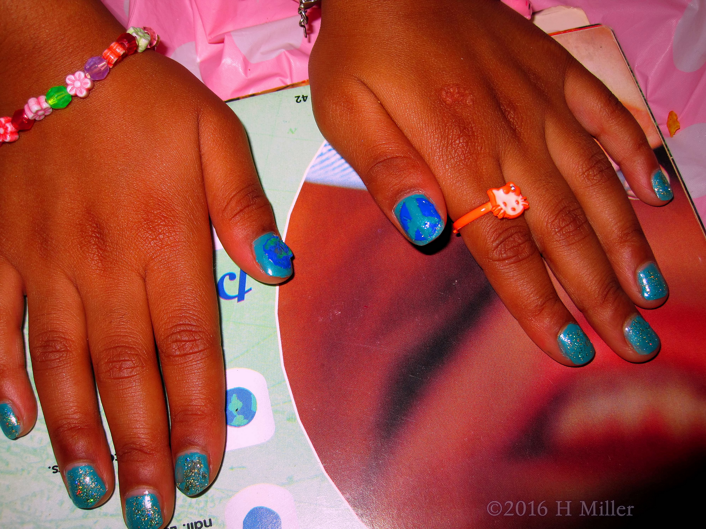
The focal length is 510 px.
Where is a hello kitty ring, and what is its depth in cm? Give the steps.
Location: (498, 205)
Edge pixels: (453, 224), (522, 195)
Span in the image = √((522 - 453)² + (224 - 195)²) = 75 px
Real span ≈ 1.7 cm
Distance from the camera = focal length · real span / span in the image = 510 · 1.7 / 75 = 11.6 cm
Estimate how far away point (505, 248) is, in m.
0.115
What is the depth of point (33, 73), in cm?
12.5
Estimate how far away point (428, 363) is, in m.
0.115
